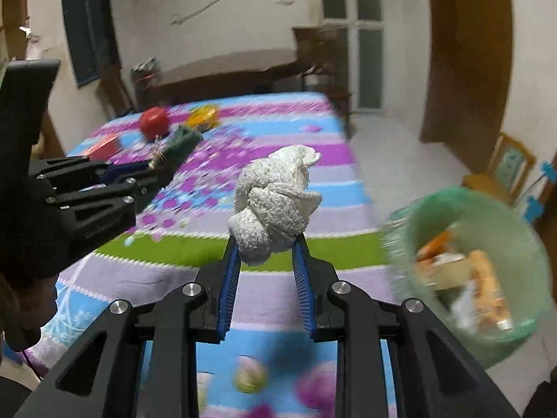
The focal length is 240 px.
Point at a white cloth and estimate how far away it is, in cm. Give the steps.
Location: (275, 207)
Endpoints: (259, 159), (294, 237)
Apparent size = √((294 − 259)² + (237 − 159)²) = 85 px
True size ≈ 4.5 cm
Distance from the camera = focal length × true size ÷ apparent size = 240 × 4.5 ÷ 85 = 12.7 cm
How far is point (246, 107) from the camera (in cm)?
61.9
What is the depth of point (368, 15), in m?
1.749
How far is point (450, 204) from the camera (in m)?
0.276
